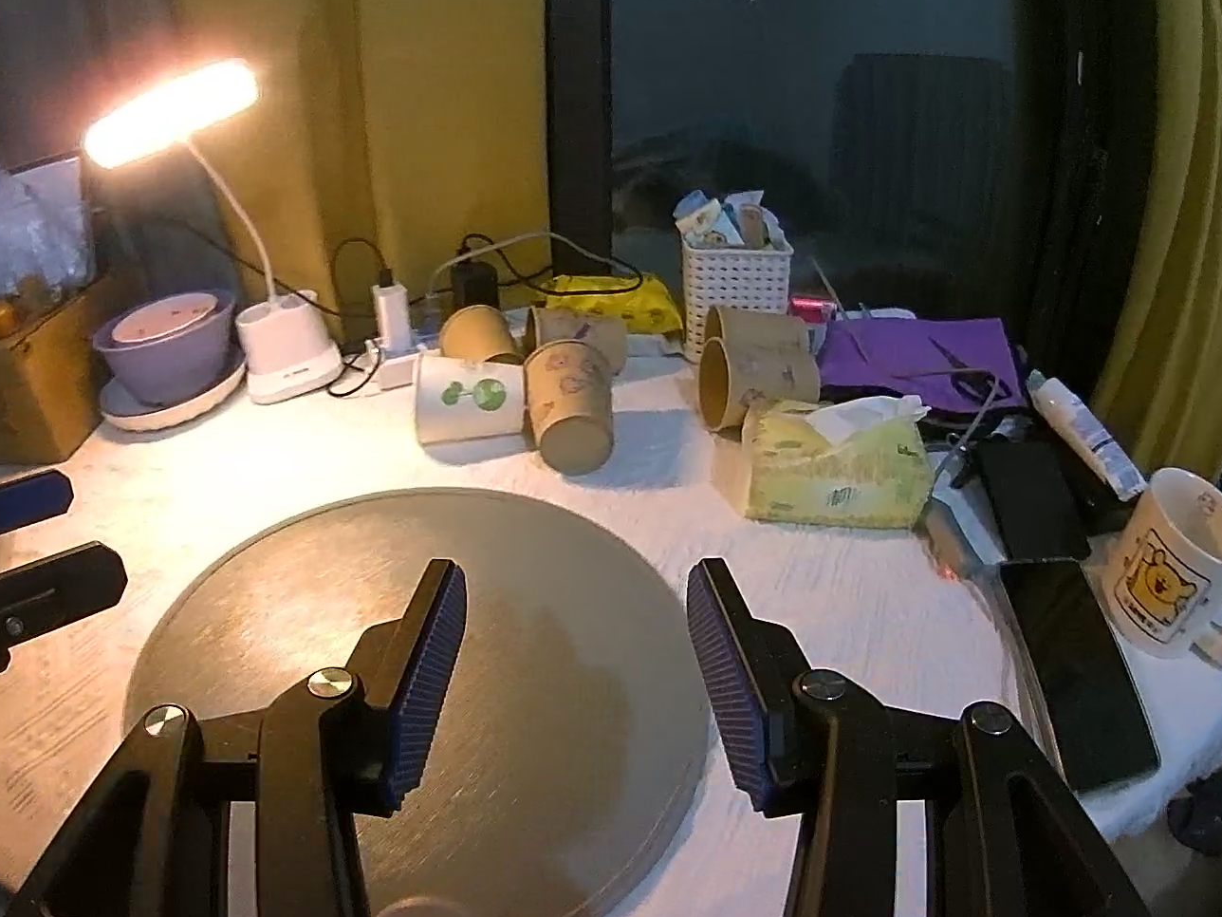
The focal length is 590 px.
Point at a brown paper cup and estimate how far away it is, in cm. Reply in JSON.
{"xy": [570, 412], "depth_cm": 39.2}
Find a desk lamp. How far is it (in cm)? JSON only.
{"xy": [290, 352], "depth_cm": 55.1}
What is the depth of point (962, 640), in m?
0.257
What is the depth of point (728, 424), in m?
0.435
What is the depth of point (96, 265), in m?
0.487
